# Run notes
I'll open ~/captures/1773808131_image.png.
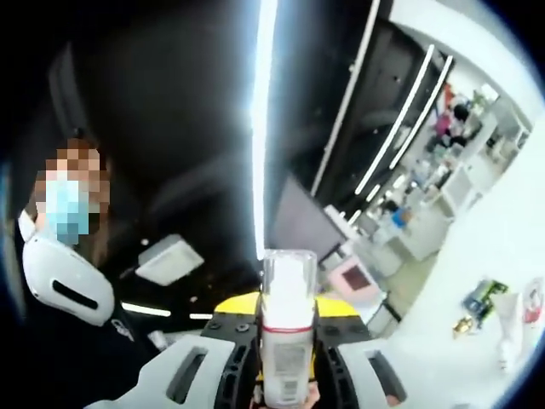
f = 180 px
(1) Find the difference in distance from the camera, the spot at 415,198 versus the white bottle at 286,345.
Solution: about 2.72 m
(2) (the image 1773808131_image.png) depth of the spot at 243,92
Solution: about 1.64 m
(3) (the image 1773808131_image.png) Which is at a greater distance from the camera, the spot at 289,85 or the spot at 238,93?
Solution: the spot at 289,85
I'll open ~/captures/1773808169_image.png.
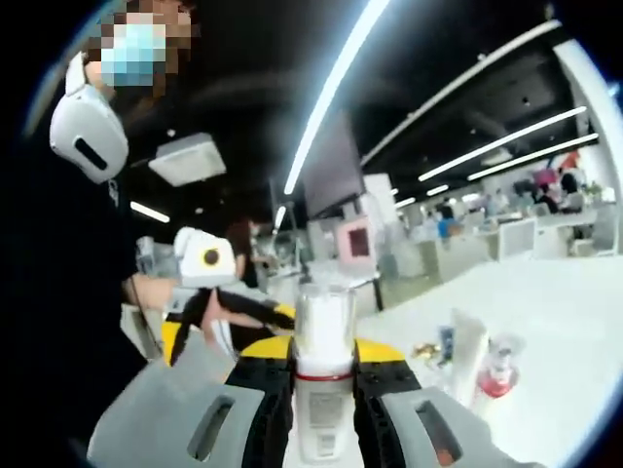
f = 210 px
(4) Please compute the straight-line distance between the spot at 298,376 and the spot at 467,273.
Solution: about 1.06 m
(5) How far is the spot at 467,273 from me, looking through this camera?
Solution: about 0.85 m
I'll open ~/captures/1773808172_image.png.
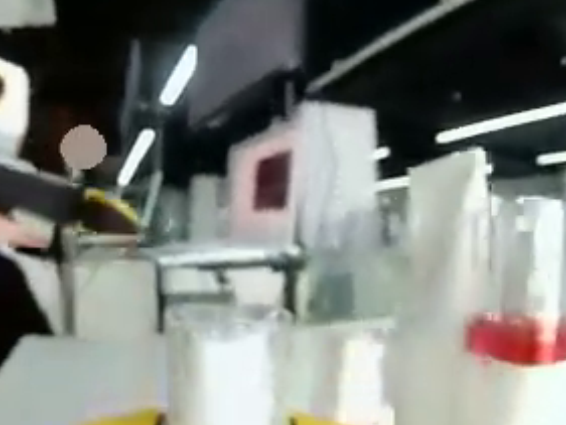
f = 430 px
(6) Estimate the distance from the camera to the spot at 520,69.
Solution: about 3.75 m
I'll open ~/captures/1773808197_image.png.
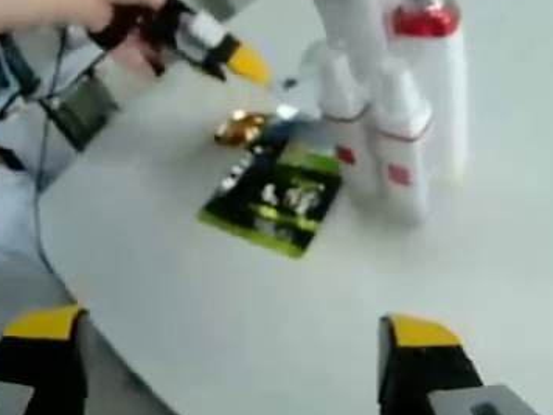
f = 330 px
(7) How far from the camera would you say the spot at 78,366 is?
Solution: about 0.08 m
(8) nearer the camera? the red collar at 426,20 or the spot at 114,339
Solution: the red collar at 426,20
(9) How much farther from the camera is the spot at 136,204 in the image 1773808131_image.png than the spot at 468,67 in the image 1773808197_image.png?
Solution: 1.39 m
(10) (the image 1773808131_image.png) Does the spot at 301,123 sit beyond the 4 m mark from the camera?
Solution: no
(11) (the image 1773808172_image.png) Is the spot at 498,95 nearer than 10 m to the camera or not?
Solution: yes
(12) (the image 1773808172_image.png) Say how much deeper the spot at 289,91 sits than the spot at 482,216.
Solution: about 0.65 m
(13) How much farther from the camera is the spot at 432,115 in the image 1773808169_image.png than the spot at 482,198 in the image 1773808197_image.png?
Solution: 2.33 m
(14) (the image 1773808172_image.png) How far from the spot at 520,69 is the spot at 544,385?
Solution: about 4.61 m
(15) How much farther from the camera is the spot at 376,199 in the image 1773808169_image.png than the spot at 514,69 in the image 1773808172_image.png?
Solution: 0.85 m
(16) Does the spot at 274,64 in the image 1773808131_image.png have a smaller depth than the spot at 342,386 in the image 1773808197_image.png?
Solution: no
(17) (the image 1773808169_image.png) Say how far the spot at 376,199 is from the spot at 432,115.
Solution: about 2.39 m
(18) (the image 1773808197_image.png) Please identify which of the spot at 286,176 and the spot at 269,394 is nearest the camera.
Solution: the spot at 269,394
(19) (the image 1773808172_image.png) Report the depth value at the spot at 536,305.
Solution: about 0.11 m
